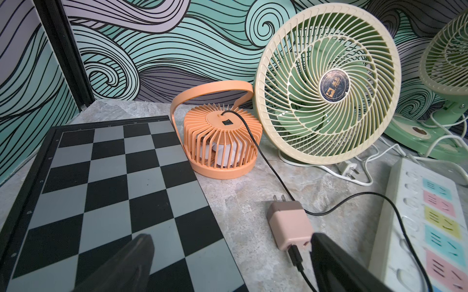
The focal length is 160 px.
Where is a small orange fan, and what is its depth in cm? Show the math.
Location: (220, 149)
Edges: (207, 83), (229, 178)
Apparent size = sqrt((229 - 207)**2 + (178 - 83)**2) = 98 px
Physical size ~ 12.9 cm
Distance from the camera = focal length * physical size / apparent size = 160 * 12.9 / 98 = 21.1 cm
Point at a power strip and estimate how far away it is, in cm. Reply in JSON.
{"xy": [423, 194], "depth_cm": 24.6}
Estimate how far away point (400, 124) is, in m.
0.435
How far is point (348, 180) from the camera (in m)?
0.286
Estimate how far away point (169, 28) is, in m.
0.373
